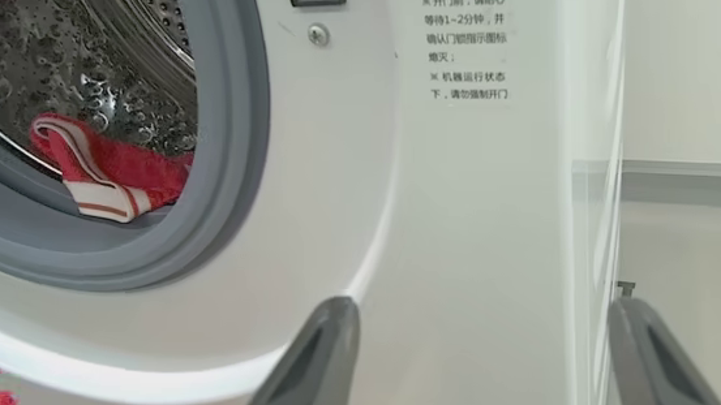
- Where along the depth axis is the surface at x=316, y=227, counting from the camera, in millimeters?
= 319
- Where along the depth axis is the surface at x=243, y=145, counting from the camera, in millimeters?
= 307
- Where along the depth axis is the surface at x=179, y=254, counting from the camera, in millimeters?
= 358
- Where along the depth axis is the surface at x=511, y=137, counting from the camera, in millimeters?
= 240
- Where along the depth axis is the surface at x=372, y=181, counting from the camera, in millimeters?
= 291
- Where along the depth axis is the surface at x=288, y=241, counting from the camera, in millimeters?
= 331
